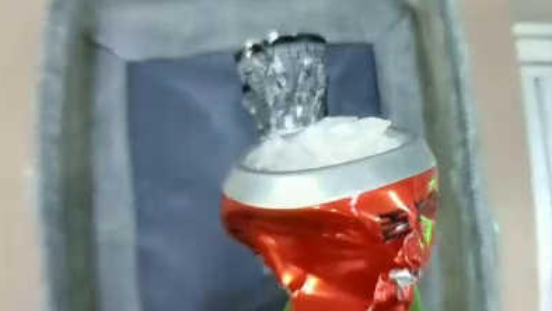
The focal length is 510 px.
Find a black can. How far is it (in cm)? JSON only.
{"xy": [285, 84], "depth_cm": 27.2}
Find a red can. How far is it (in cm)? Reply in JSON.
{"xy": [338, 255], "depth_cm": 10.5}
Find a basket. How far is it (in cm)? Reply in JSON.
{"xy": [66, 171], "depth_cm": 24.7}
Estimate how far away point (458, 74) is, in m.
0.254
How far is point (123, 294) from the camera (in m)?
0.288
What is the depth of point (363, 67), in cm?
32.6
